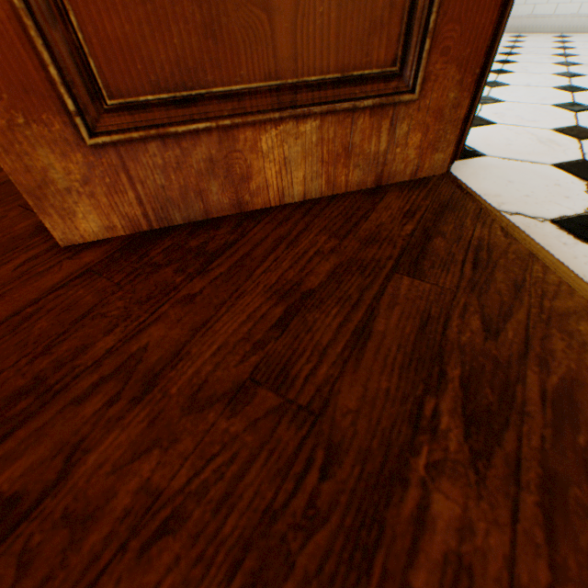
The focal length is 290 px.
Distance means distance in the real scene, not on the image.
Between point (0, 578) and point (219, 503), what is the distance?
0.26 metres

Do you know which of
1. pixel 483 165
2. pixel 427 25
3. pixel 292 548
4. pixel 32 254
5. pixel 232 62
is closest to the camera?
pixel 292 548

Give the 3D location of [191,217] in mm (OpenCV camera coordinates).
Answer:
(-307, -230, 881)

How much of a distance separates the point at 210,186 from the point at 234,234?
0.15 m

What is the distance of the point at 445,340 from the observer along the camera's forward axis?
56cm

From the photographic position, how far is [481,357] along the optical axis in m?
0.53

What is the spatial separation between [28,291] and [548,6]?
17.8 ft

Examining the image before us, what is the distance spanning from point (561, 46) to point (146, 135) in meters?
4.06

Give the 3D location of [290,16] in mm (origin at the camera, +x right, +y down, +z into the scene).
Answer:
(-7, -596, 632)

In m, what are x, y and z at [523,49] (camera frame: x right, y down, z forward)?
(2.15, -2.30, 2.76)

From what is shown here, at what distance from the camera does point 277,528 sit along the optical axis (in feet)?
1.22

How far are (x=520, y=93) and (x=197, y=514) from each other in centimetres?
246

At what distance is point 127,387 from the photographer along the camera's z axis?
20.4 inches

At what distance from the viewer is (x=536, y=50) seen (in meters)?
2.70

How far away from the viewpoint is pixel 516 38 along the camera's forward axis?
10.8 feet

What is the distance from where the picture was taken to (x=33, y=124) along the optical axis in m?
0.64

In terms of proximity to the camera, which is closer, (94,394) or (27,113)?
(94,394)

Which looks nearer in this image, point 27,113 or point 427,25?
point 27,113

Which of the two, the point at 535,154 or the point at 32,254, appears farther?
the point at 535,154

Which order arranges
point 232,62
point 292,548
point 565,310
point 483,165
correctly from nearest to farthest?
point 292,548
point 565,310
point 232,62
point 483,165

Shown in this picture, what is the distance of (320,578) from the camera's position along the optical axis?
1.11 feet

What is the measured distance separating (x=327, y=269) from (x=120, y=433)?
1.69ft

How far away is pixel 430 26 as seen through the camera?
715 mm
